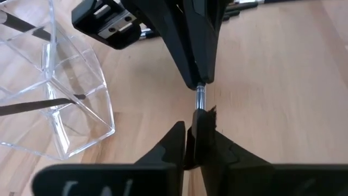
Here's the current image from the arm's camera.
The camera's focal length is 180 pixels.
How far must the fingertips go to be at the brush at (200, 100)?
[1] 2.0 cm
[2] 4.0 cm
1
